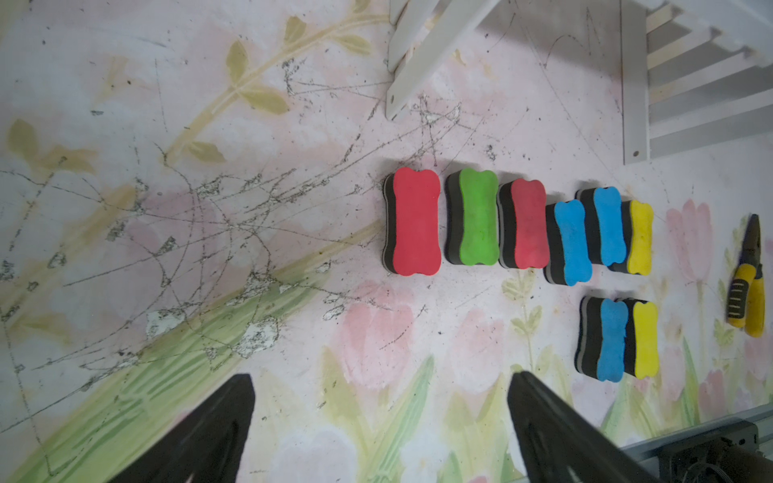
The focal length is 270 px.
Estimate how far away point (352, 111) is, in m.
0.20
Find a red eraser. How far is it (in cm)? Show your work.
Position in the image: (417, 257)
Edge pixels: (412, 170), (412, 274)
Span in pixels = 274 − 170 = 104 px
Real span ≈ 6.9 cm
Depth = focal length × real span ÷ span in pixels = 270 × 6.9 ÷ 104 = 17.9 cm
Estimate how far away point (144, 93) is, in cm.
15.8
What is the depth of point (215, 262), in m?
0.17
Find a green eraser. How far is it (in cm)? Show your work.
Position in the image: (471, 186)
Edge pixels: (448, 216), (497, 216)
Span in pixels = 497 − 448 = 49 px
Real span ≈ 3.8 cm
Depth = focal length × real span ÷ span in pixels = 270 × 3.8 ÷ 49 = 20.9 cm
